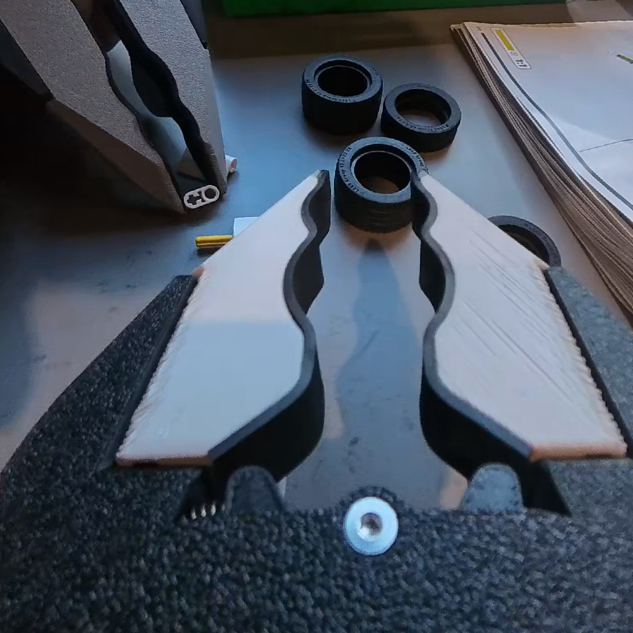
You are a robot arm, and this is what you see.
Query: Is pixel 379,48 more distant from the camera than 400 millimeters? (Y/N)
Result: N
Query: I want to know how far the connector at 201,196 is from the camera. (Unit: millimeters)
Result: 213
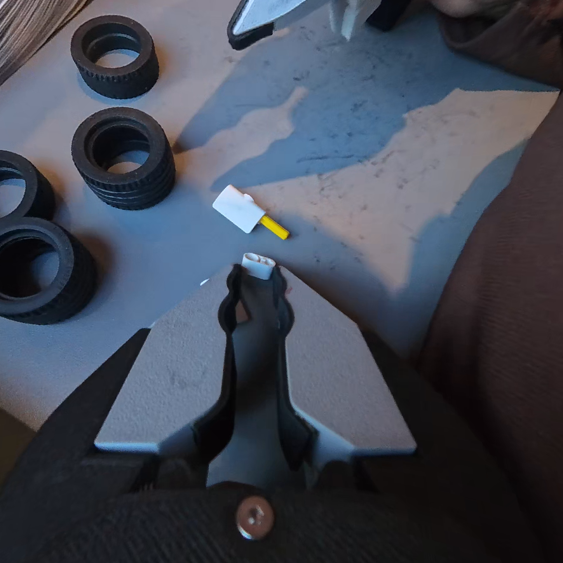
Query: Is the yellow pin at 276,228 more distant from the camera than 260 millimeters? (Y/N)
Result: N
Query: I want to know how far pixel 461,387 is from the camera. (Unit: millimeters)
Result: 136
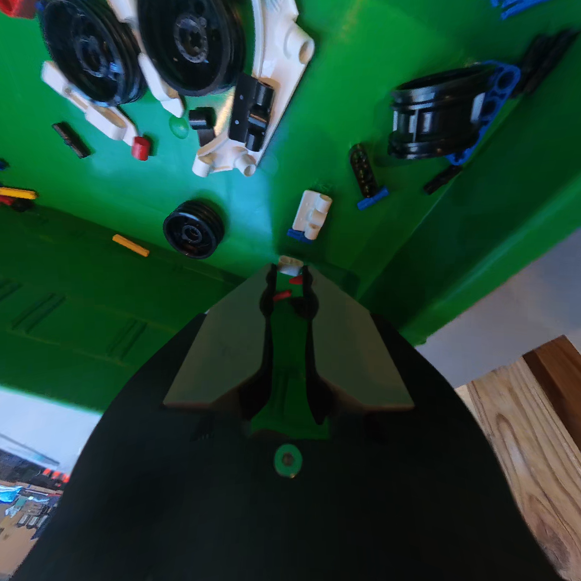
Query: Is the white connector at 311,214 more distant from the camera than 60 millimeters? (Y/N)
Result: Y
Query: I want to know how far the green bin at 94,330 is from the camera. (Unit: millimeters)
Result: 135
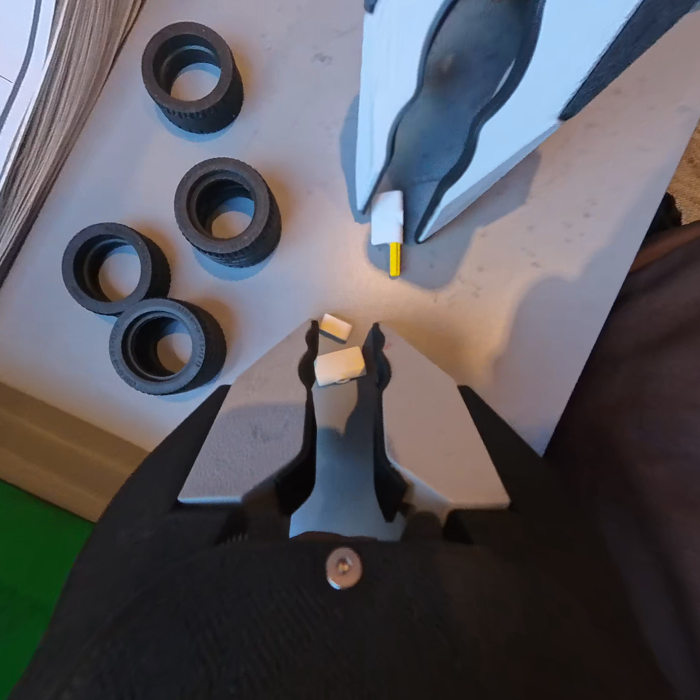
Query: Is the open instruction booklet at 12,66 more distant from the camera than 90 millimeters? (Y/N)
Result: Y
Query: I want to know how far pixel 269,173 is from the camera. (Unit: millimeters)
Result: 155
